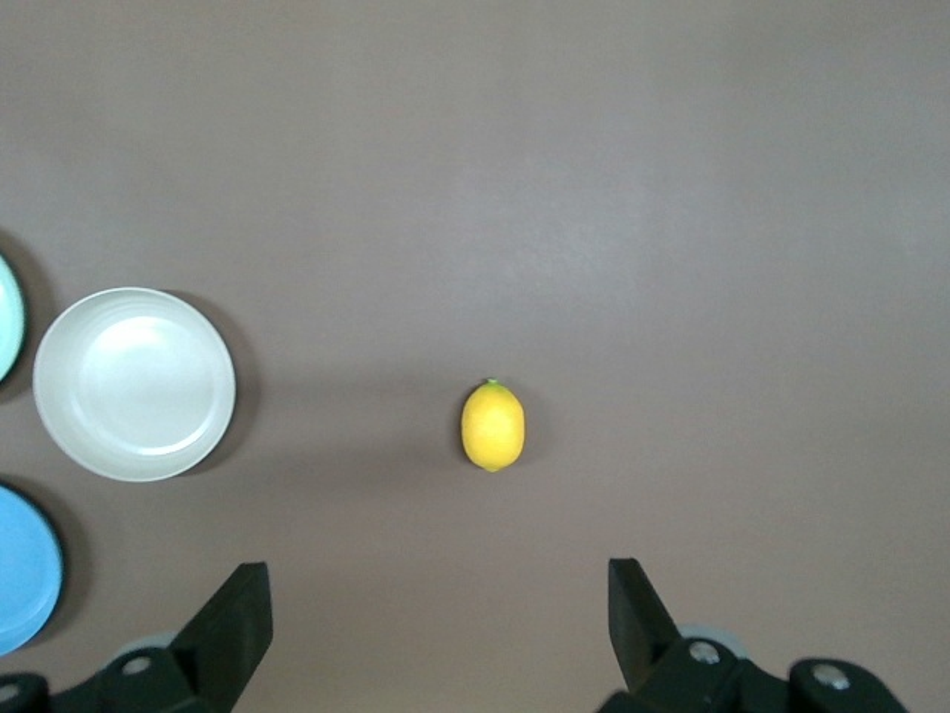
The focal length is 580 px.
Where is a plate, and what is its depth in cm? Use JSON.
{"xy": [134, 372], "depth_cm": 58.6}
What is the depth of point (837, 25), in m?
0.577
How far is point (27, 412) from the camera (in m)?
0.593
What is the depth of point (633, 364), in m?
0.609
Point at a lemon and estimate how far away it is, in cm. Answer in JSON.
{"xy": [493, 415], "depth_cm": 55.4}
